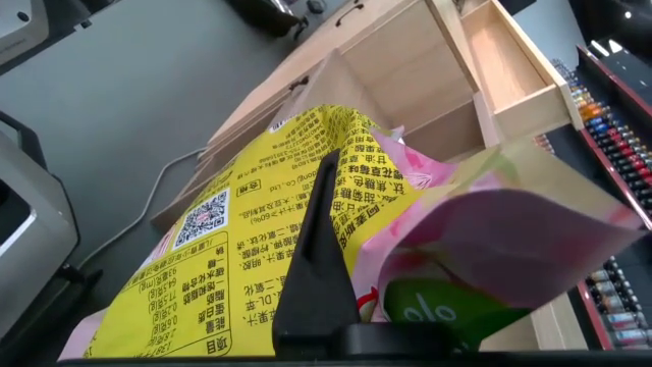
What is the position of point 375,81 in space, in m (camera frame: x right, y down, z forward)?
(0.146, -0.285, 0.945)

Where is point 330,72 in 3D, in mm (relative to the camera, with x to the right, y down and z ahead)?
(16, -267, 819)

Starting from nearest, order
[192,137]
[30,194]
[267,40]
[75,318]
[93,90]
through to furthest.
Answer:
1. [30,194]
2. [75,318]
3. [93,90]
4. [192,137]
5. [267,40]

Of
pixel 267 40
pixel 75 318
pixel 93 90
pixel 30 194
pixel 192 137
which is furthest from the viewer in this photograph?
pixel 267 40

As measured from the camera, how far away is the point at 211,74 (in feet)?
5.073

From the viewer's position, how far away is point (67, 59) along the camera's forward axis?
3.446ft

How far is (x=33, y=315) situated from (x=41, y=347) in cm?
7.4

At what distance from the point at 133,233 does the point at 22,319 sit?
322 millimetres

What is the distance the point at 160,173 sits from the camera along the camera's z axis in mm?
1158

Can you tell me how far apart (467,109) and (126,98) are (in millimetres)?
1122

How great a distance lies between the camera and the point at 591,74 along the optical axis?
10.302 ft

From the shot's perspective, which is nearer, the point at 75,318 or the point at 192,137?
the point at 75,318

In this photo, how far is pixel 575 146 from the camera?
2.683 m

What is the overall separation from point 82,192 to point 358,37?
893 mm

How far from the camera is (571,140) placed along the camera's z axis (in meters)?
2.750

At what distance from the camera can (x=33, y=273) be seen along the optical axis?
2.206ft

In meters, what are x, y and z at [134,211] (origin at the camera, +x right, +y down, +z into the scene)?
(-0.597, 0.097, 1.041)

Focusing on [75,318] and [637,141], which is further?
[637,141]

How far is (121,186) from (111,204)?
7.0cm

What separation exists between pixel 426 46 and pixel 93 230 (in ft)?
3.415

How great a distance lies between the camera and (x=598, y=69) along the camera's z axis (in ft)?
9.856

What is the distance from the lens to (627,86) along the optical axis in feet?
8.522

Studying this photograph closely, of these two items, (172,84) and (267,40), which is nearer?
(172,84)
